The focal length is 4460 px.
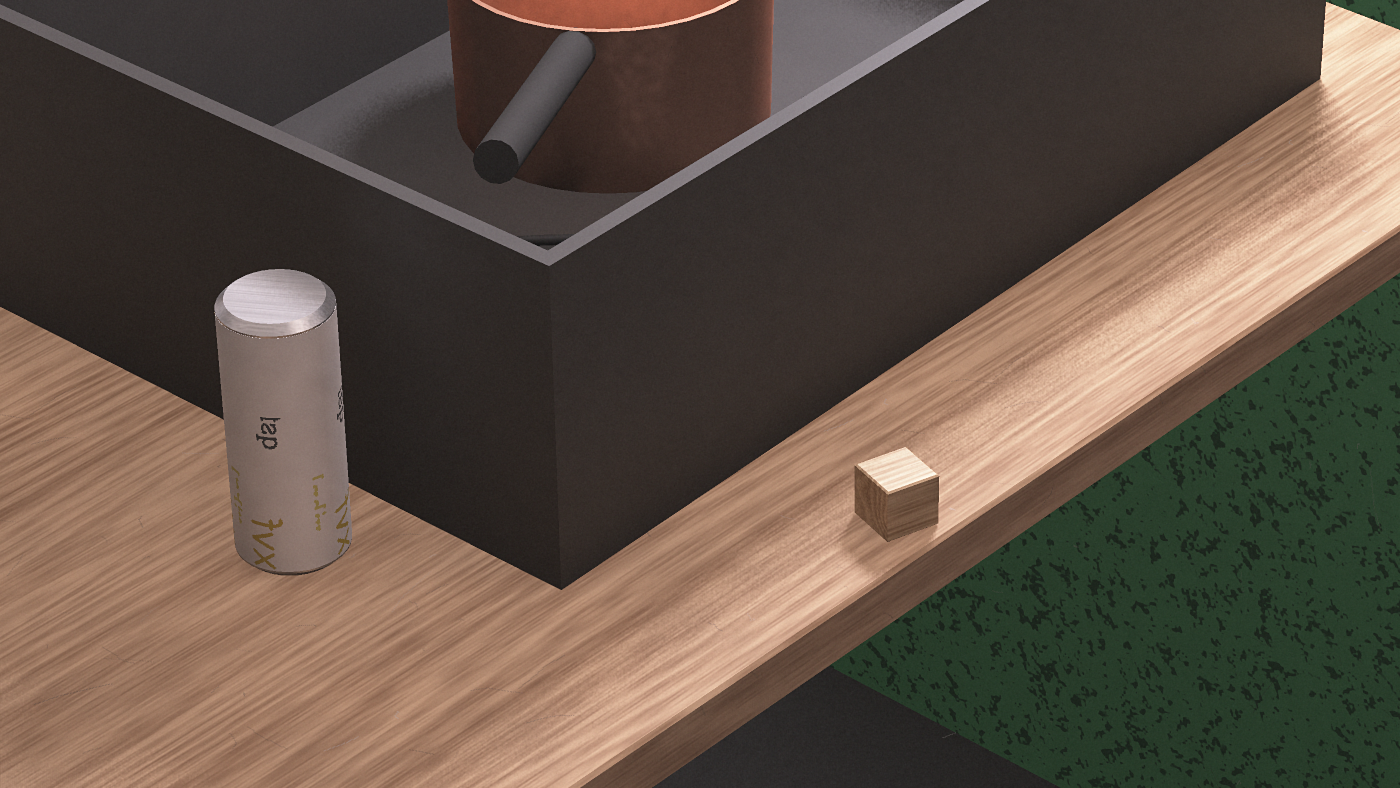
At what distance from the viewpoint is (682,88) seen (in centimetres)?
224.8

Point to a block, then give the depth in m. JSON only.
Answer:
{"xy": [896, 494], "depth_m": 2.006}

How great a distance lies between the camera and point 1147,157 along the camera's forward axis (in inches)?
88.84

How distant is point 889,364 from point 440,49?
1.281 ft

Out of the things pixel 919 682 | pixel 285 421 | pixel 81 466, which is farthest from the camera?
pixel 919 682

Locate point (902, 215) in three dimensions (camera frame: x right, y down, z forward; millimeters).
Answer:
(95, -84, 2098)

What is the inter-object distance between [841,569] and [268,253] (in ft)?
0.975

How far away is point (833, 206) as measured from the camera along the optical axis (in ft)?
6.727

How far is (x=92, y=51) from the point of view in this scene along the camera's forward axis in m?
2.060

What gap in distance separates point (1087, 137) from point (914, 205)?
0.140 m

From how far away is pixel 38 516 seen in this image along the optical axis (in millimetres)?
2045

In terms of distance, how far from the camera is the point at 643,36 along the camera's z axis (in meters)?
2.223

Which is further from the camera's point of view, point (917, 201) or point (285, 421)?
point (917, 201)

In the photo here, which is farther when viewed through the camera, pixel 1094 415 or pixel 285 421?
pixel 1094 415

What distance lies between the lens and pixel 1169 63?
7.349 ft

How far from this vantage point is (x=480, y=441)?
1.983m

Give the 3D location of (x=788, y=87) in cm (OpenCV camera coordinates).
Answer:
(4.7, -16.2, 236.2)

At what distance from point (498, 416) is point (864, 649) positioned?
3.886 ft
